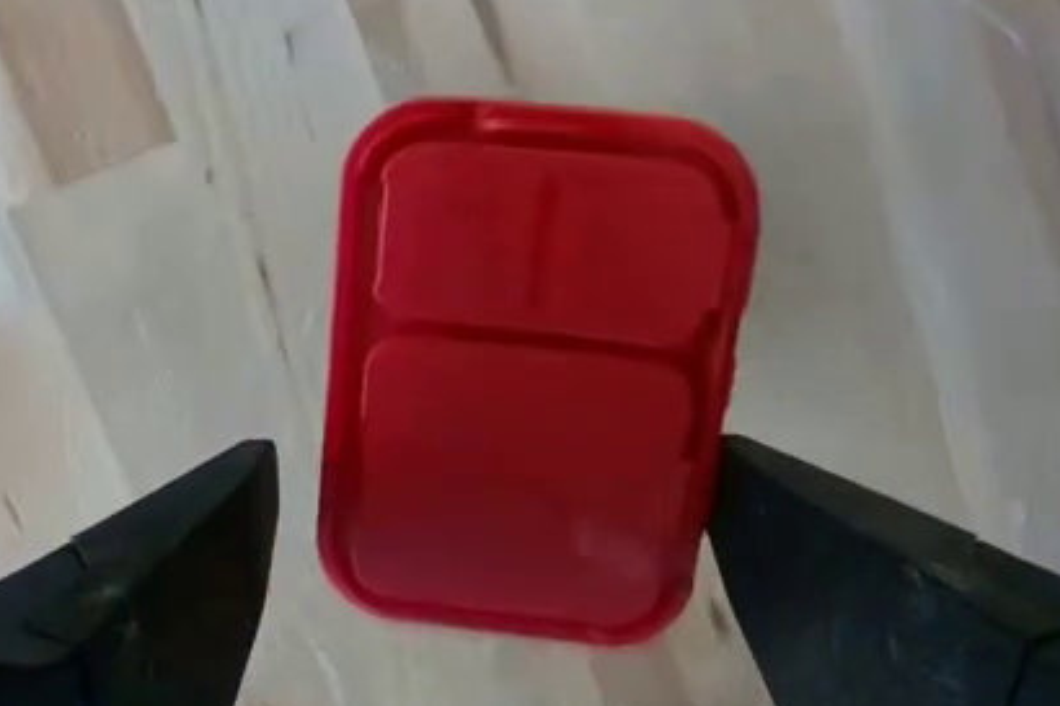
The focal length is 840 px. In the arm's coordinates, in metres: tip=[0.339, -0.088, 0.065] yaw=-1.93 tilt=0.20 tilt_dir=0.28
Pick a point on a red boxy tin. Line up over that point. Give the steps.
Red boxy tin: at (536, 365)
Going straight down, the gripper lands at: (483, 471)
Gap right in the picture ≈ 0.007 m
Gap up in the picture ≈ 0.016 m
Picture right, in the arm's axes = (cos(yaw), sin(yaw)) = (cos(-1.93), sin(-1.93)) = (-0.352, -0.936)
Picture up, in the arm's axes = (-sin(yaw), cos(yaw)) = (0.936, -0.352)
Move = gap right * picture right + gap up * picture up = 0.007 * (-0.352, -0.936) + 0.016 * (0.936, -0.352) = (0.013, -0.012) m
Goal = tip + move = (0.339, -0.088) + (0.013, -0.012) = (0.352, -0.100) m
Distance to move = sqrt(0.013^2 + (-0.012)^2) = 0.018 m
Lined up before moving (within 0.02 m)? 0.018 < 0.02, so yes
